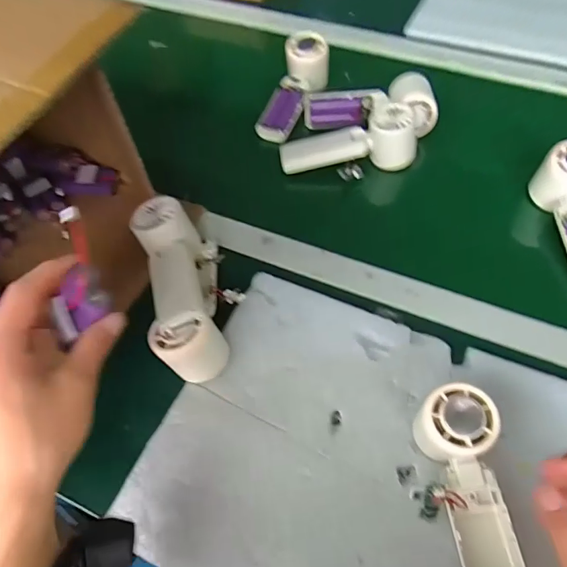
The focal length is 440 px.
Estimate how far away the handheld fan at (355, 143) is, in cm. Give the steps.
Opposite edges: (279, 147), (417, 143)
Actual span ≈ 16.9 cm
Span in pixels = sqrt((417 - 279)^2 + (147 - 143)^2) = 138 px
Distance = focal length * actual span / span in pixels = 440 * 16.9 / 138 = 53.9 cm
